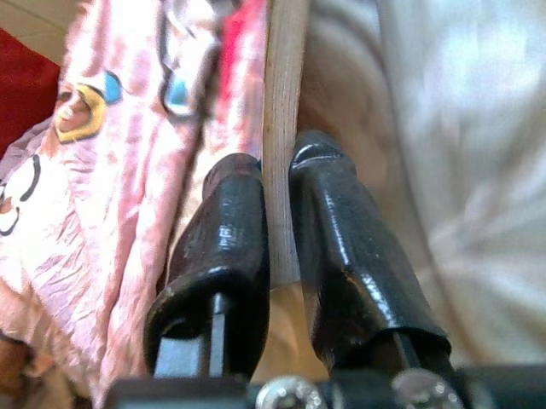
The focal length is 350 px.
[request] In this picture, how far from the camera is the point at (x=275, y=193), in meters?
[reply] Depth: 0.079 m.
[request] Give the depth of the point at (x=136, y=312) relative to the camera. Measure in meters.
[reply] I'd estimate 0.295 m.
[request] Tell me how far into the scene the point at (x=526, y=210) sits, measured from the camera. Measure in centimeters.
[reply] It's about 12.2 cm away.
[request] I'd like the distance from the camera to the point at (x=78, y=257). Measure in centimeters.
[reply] I'd estimate 36.0 cm.
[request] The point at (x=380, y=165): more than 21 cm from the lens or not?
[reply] no
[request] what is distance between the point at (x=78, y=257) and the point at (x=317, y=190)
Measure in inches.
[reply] That's roughly 14.3 in.
